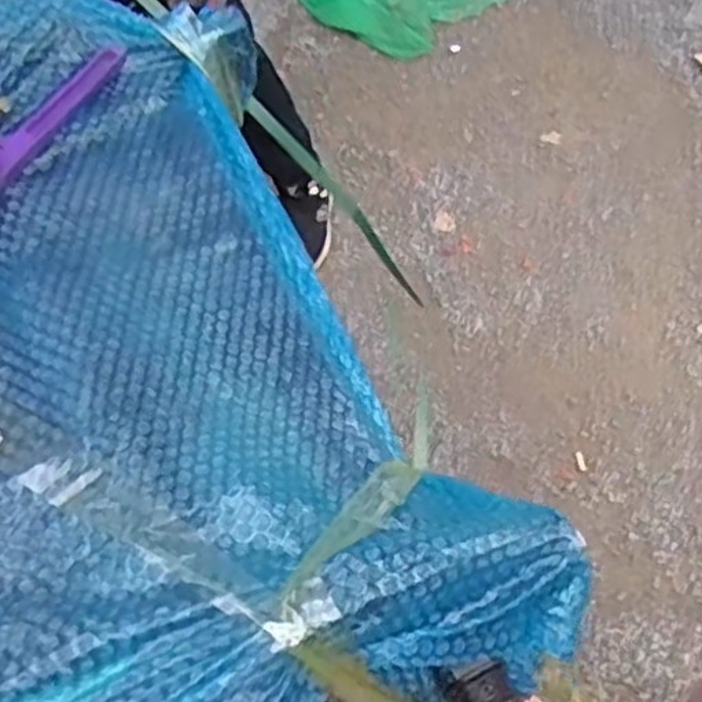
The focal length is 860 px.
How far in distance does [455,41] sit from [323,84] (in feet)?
0.952

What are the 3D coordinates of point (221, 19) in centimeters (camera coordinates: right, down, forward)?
(-12.4, -32.0, 82.8)

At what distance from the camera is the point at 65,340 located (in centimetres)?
59.5

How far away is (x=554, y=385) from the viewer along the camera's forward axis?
142.6cm

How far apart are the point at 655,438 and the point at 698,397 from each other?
0.349 feet

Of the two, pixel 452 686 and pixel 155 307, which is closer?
pixel 452 686

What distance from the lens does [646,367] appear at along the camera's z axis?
4.673 feet

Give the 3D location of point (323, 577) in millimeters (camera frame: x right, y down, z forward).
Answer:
(-15, 127, 485)

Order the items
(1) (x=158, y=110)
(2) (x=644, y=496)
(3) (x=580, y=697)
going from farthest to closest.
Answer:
1. (2) (x=644, y=496)
2. (3) (x=580, y=697)
3. (1) (x=158, y=110)

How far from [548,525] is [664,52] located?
1556 mm

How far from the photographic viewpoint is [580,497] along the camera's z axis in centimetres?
133.6

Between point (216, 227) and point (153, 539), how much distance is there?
0.914 feet

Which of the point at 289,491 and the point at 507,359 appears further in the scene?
the point at 507,359

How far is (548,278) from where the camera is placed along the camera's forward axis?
1.526 meters

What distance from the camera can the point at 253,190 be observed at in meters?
0.749

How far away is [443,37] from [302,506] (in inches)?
56.10

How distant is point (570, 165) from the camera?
1648 mm

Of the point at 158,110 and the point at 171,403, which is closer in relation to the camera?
the point at 171,403

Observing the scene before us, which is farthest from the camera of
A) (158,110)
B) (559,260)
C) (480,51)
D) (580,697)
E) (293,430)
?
(480,51)

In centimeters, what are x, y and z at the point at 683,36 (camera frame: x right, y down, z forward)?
(73.2, -69.3, 182.3)

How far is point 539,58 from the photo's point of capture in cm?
175.9

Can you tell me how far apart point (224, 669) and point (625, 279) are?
1.232 metres

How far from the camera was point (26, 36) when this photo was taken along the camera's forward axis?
0.737 m
